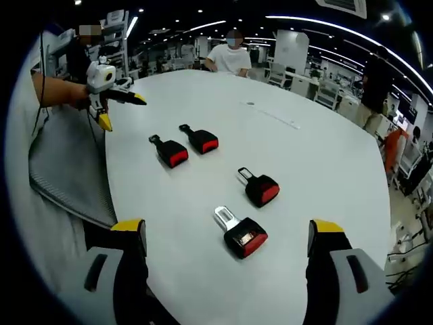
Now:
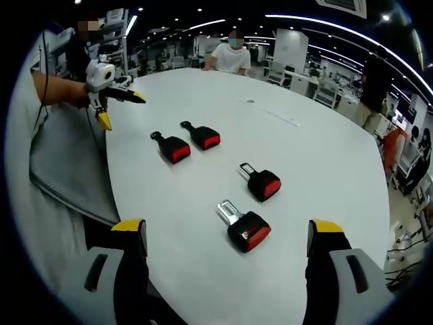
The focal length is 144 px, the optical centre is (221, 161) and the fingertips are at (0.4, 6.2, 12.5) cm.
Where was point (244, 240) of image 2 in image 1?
[240, 246]
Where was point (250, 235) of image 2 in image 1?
[247, 242]
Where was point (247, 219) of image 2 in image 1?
[244, 225]
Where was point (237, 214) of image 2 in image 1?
[234, 220]
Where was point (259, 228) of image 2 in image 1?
[256, 235]
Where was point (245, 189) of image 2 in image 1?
[242, 195]
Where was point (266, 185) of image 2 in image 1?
[264, 190]
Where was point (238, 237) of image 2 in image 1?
[234, 244]
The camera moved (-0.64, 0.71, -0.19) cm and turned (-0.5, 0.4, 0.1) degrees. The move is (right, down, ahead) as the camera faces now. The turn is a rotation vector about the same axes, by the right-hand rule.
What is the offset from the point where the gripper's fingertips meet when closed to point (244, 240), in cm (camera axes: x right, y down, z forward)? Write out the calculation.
Same point in image 1: (240, 246)
Lens distortion: too large to triangulate
Depth ~ 17.9 cm
Right of the camera ~ 3.2 cm
Down from the camera ~ 11.0 cm
Offset = (right, down, depth) - fingertips = (3.2, 11.0, 17.9) - (0.4, 6.2, 12.5) = (2.8, 4.8, 5.4) cm
Between the fingers? no
